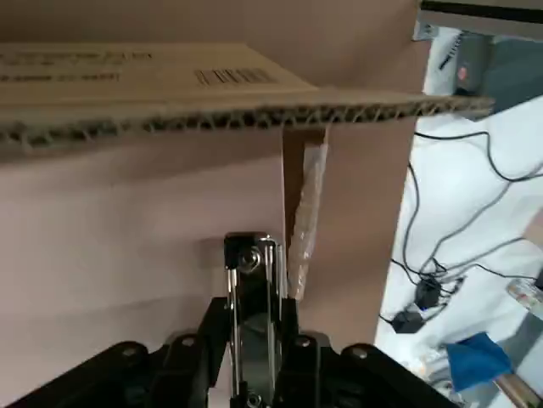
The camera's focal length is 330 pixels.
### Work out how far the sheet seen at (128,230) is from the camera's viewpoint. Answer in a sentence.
The sheet seen at (128,230) appears at a camera distance of 0.160 meters.

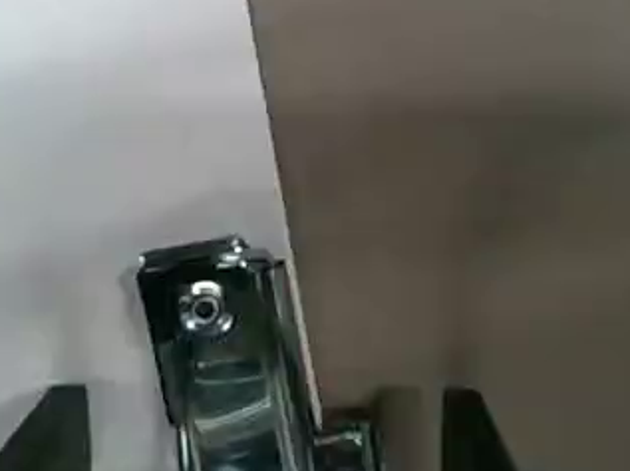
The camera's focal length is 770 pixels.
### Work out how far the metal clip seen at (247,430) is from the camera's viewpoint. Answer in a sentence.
The metal clip seen at (247,430) appears at a camera distance of 0.151 meters.

